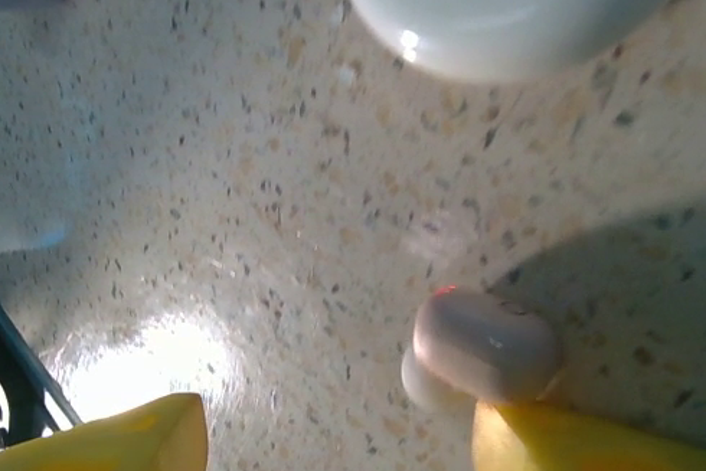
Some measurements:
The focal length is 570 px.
What's the loose earbud at column 483, row 349's width, in m?
=> around 0.016 m
How far is the loose earbud at column 483, row 349 from where the picture was taken, in m?
=> around 0.082 m
what length is the loose earbud at column 483, row 349
I need it in m.
=> around 0.023 m
